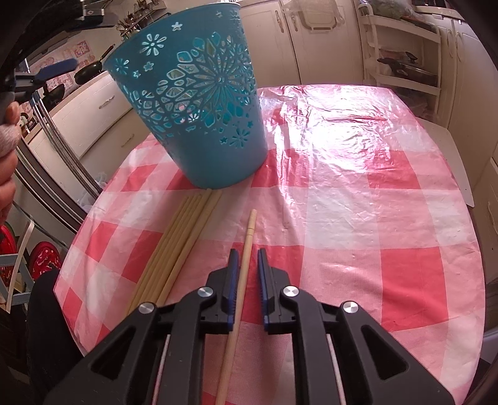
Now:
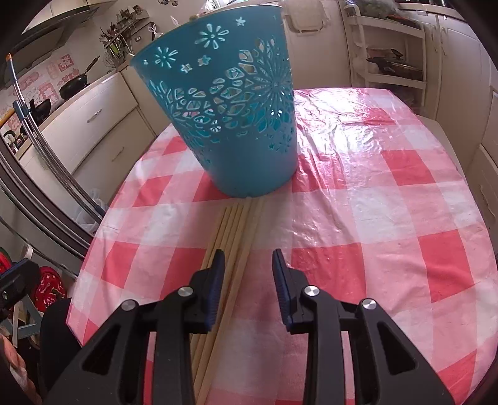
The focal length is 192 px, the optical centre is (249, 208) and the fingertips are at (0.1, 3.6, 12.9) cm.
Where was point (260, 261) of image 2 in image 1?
[202, 250]
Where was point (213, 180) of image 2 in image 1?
[182, 171]
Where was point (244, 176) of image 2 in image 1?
[201, 168]
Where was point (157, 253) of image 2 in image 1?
[129, 234]
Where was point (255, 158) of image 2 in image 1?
[208, 151]
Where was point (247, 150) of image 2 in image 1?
[199, 144]
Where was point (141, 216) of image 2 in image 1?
[124, 200]
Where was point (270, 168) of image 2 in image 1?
[226, 161]
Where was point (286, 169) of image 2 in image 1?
[249, 163]
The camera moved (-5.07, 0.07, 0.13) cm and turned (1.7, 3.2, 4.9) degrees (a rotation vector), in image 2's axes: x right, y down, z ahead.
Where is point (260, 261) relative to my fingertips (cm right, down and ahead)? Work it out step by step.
In image 1: (202, 250)
Lens distortion: small
With the camera's turn undone = (202, 250) rotated by (-1.7, -3.2, -4.9) degrees = (194, 261)
Shift in x = 194 - 260 = -66 px
Pixels from centre = 194 - 249 = -55 px
Depth = (focal length × move right - pixels from centre × move ahead) / shift = (192 × (-5.07) - (-55) × 0.13) / (-66) = (-973.44 - (-7.15)) / (-66) = -966.29 / (-66) = 14.6 cm
Right of the camera = (x - centre x) × depth / focal length = (260 - 249) × 14.6 / 192 = 0.8 cm
Down from the camera = (y - centre y) × depth / focal length = (261 - 208) × 14.6 / 192 = 4.0 cm
From the fingertips = (right, down, depth) - fingertips = (0.8, 4.0, 14.6) - (0.1, 3.6, 12.9) = (0.7, 0.4, 1.7) cm
Is that point where the fingertips would close? no
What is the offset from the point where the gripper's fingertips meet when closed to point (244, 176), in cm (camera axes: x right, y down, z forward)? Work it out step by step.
In image 1: (201, 168)
Lens distortion: small
With the camera's turn undone = (201, 168) rotated by (-1.7, -3.2, -4.9) degrees = (187, 178)
Shift in x = 187 - 244 = -57 px
Pixels from centre = 187 - 249 = -62 px
Depth = (focal length × move right - pixels from centre × move ahead) / shift = (192 × (-5.07) - (-62) × 0.13) / (-57) = (-973.44 - (-8.06)) / (-57) = -965.38 / (-57) = 16.9 cm
Right of the camera = (x - centre x) × depth / focal length = (244 - 249) × 16.9 / 192 = -0.4 cm
Down from the camera = (y - centre y) × depth / focal length = (176 - 208) × 16.9 / 192 = -2.8 cm
From the fingertips = (right, down, depth) - fingertips = (-0.4, -2.8, 16.9) - (0.1, 3.6, 12.9) = (-0.5, -6.4, 4.0) cm
Is that point where the fingertips would close? no
